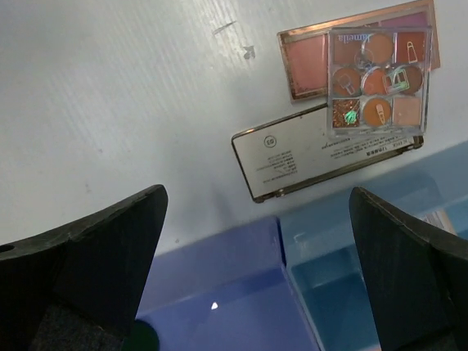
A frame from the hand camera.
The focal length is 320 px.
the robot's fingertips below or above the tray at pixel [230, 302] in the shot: above
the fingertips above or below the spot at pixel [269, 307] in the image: above
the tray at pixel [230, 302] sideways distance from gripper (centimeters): 1.9 left
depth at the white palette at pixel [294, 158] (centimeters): 22.5
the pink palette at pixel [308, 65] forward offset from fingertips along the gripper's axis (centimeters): 10.2
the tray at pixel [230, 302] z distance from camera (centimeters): 20.3
